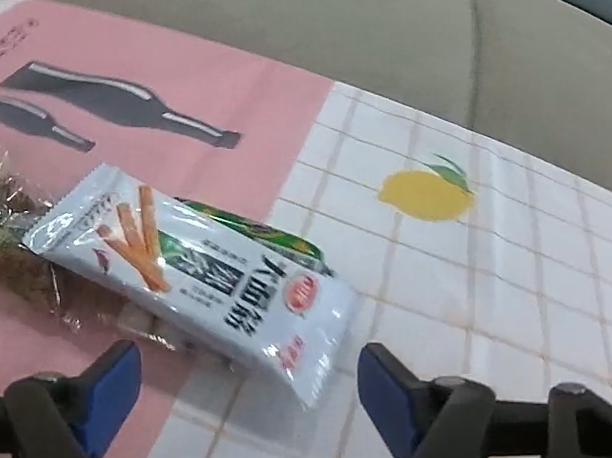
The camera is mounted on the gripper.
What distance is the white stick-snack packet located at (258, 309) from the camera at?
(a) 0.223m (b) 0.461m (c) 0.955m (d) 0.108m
(a)
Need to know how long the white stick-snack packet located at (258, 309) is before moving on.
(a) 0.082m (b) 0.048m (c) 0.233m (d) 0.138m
(d)
